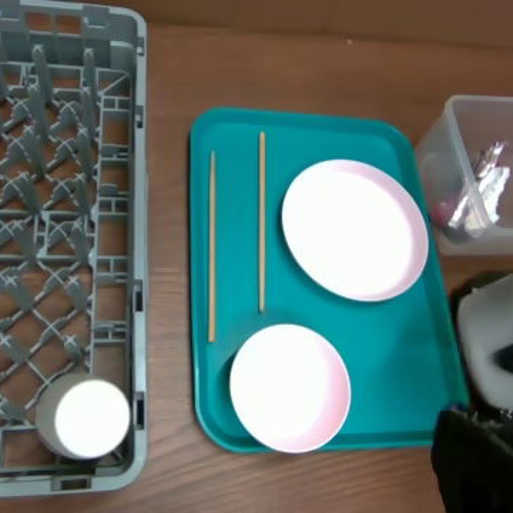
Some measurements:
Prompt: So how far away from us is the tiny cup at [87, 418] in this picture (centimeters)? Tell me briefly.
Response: From where the picture was taken, the tiny cup at [87, 418] is about 34.7 centimeters away.

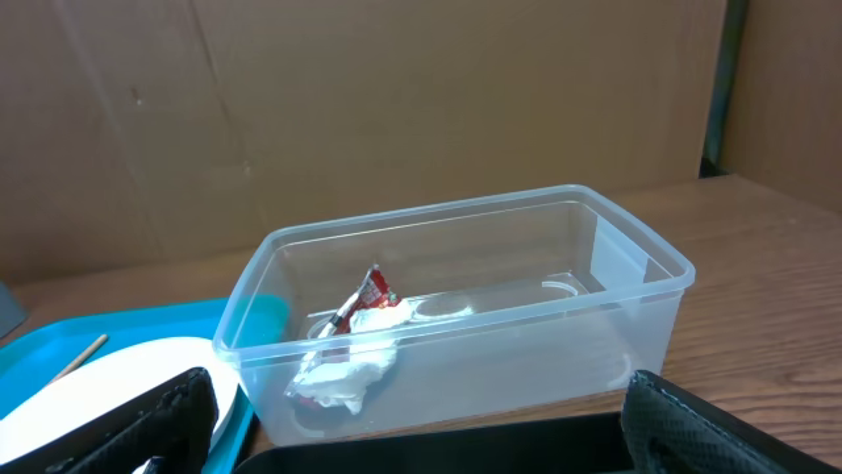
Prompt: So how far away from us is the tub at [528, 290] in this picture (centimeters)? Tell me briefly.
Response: From where the picture was taken, the tub at [528, 290] is about 43.9 centimeters away.

